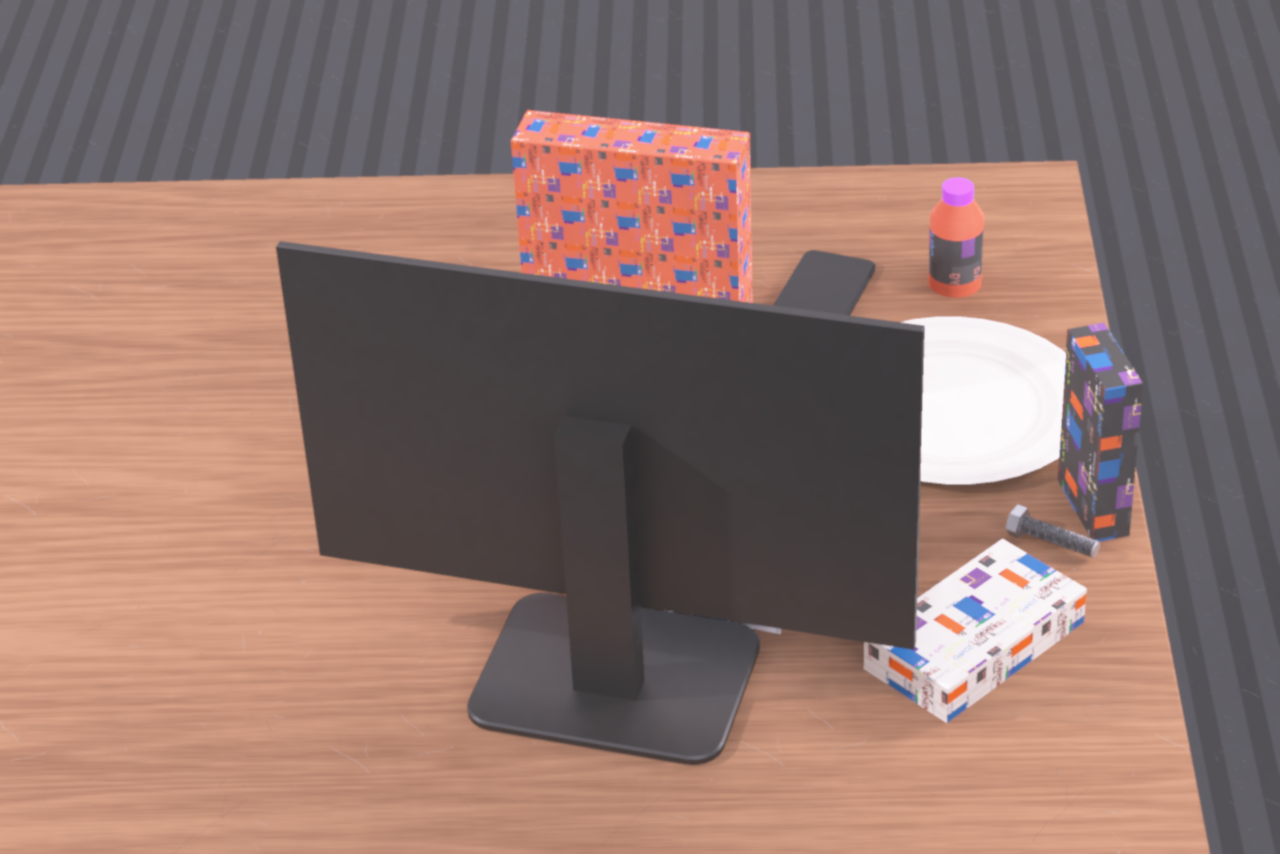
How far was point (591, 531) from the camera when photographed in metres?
2.227

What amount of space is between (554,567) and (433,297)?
0.886 feet

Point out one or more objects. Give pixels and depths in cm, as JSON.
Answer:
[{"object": "box", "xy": [1099, 431], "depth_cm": 240.9}, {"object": "bottle", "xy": [956, 241], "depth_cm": 274.3}]

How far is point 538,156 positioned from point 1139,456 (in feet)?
4.678

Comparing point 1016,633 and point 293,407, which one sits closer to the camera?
point 1016,633

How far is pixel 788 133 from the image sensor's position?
4343mm

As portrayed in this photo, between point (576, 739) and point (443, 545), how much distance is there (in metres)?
0.194

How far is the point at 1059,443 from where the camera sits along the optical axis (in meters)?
2.572

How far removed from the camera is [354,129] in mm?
4403

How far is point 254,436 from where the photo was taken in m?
2.650

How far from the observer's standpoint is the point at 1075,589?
2.373 m

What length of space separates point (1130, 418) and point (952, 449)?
22.9 cm

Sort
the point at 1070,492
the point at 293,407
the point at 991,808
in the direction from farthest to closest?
1. the point at 293,407
2. the point at 1070,492
3. the point at 991,808

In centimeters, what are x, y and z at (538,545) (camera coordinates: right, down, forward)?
(-8.3, 9.7, 228.9)

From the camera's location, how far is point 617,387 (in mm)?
2165

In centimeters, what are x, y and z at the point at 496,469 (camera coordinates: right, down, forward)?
(-11.5, 3.4, 225.2)

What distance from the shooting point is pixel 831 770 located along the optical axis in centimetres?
227.0

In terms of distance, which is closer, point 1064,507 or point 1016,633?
point 1016,633
